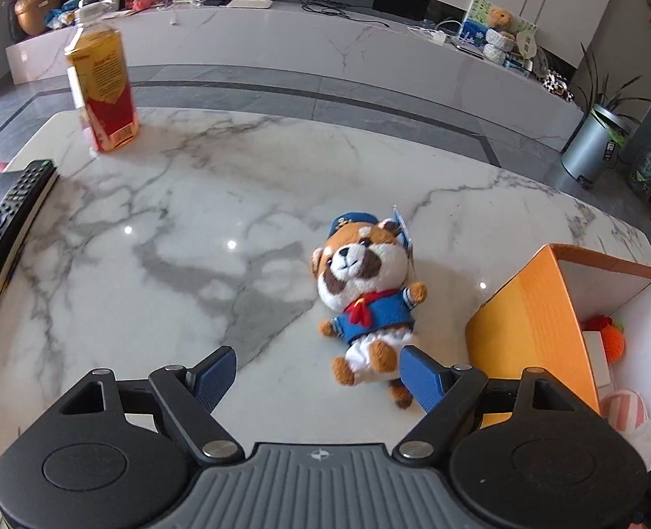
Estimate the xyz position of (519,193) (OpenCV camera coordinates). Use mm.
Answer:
(272, -101, 405)

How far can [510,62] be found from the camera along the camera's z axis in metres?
1.25

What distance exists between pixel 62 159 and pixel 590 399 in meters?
0.54

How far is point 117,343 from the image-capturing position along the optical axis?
0.21 metres

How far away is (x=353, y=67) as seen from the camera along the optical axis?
131.7 cm

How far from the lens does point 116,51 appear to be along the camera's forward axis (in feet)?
0.80

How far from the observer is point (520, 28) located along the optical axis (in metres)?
1.15

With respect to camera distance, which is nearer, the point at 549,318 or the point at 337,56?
the point at 549,318

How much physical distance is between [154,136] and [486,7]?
66.01 inches

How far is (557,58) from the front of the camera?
1248mm

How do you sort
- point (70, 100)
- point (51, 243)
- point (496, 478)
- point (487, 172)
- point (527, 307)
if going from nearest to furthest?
point (496, 478), point (527, 307), point (51, 243), point (487, 172), point (70, 100)

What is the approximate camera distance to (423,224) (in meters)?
0.33

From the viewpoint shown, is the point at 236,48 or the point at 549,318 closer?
the point at 549,318

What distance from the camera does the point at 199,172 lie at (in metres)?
0.32

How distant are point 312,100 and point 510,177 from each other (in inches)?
39.60

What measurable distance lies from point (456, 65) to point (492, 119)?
35.7cm

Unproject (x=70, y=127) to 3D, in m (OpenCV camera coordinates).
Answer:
(-0.360, -0.197, 0.342)
